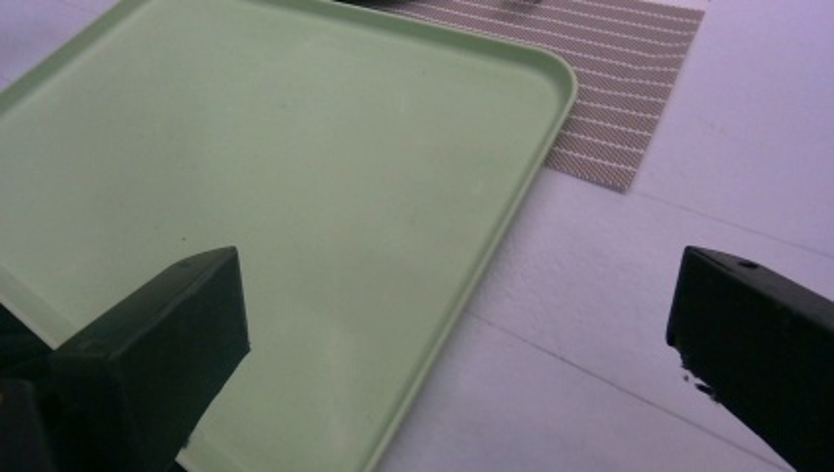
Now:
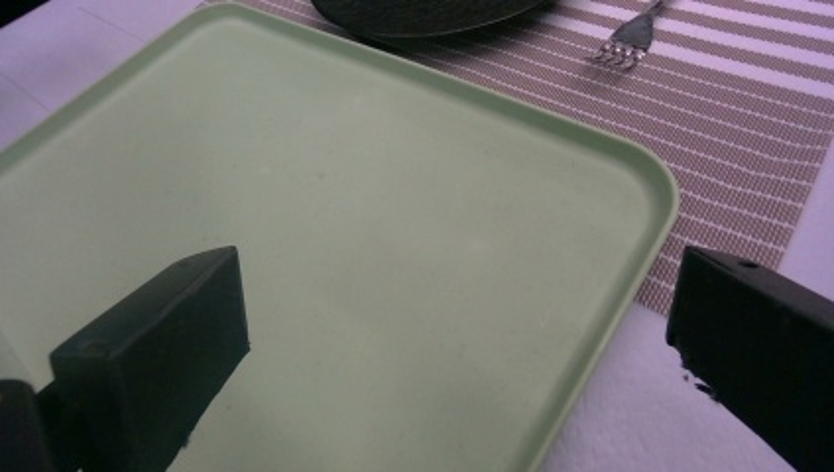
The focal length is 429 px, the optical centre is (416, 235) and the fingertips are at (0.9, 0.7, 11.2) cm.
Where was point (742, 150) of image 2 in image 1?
[627, 51]
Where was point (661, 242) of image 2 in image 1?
[562, 122]
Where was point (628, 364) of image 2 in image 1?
[545, 213]
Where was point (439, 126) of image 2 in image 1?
[381, 57]
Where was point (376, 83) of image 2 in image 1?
[323, 28]
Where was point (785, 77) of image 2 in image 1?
out of view
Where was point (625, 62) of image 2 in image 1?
out of view
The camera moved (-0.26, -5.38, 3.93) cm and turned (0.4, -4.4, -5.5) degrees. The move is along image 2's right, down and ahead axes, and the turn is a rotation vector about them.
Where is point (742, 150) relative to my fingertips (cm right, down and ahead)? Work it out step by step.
In image 1: (627, 51)
Lens distortion: small
With the camera's turn undone = (627, 51) rotated by (-0.4, 4.4, 5.5) degrees = (686, 70)
Disparity in y = 70 - 150 = -80 px
Pixels from centre = 70 - 235 = -165 px
Depth = (focal length * move down - pixels from centre * move ahead) / disparity = (429 * (-5.38) - (-165) * 3.93) / (-80) = (-2308.02 - (-648.45)) / (-80) = -1659.57 / (-80) = 20.7 cm
Right of the camera ≈ 15.9 cm
Down from the camera ≈ -4.2 cm
From the fingertips = (right, down, depth) - fingertips = (15.9, -4.2, 20.7) - (0.9, 0.7, 11.2) = (15.0, -4.9, 9.5) cm
If I closed now, would that point be between the fingertips? no
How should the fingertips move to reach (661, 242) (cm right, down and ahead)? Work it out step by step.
In image 1: (562, 122)
Lens distortion: small
With the camera's turn undone = (562, 122) rotated by (-0.4, 4.4, 5.5) degrees = (610, 138)
Disparity in y = 138 - 242 = -104 px
Pixels from centre = 138 - 235 = -97 px
Depth = (focal length * move down - pixels from centre * move ahead) / disparity = (429 * (-5.38) - (-97) * 3.93) / (-104) = (-2308.02 - (-381.21)) / (-104) = -1926.81 / (-104) = 18.5 cm
Right of the camera = (x - centre x) * depth / focal length = (661 - 416) * 18.5 / 429 = 10.6 cm
Down from the camera = (y - centre y) * depth / focal length = (242 - 235) * 18.5 / 429 = 0.3 cm
From the fingertips = (right, down, depth) - fingertips = (10.6, 0.3, 18.5) - (0.9, 0.7, 11.2) = (9.7, -0.4, 7.3) cm
If I closed now, would that point be between the fingertips? no
